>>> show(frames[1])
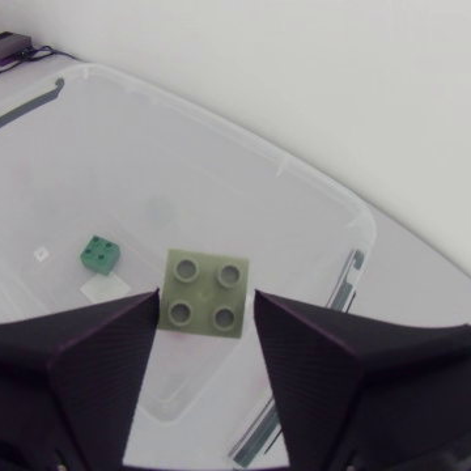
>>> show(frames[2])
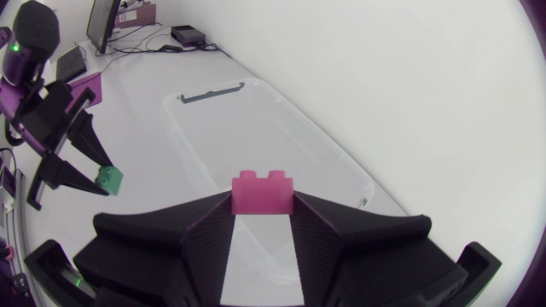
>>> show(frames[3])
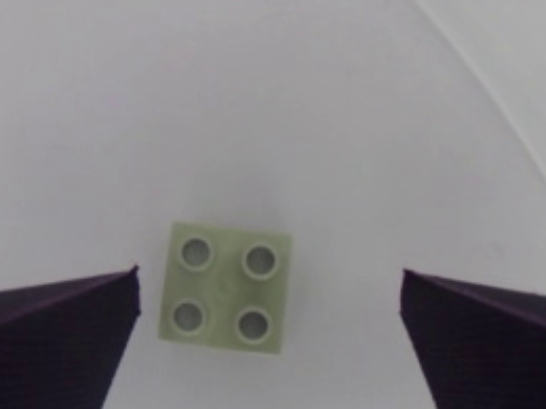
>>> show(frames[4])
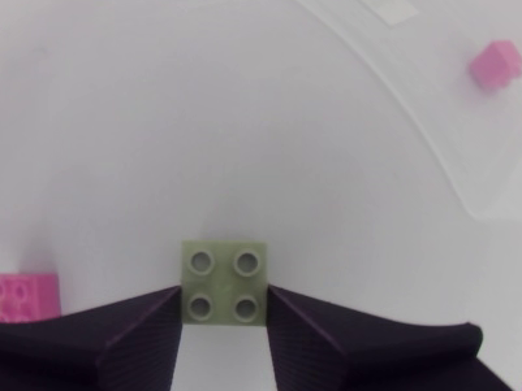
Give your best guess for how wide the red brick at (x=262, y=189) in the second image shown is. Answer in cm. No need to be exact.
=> 2
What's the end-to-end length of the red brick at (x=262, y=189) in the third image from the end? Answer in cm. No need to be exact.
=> 3
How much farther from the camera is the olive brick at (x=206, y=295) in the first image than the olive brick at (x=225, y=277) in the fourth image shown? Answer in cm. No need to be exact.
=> 3
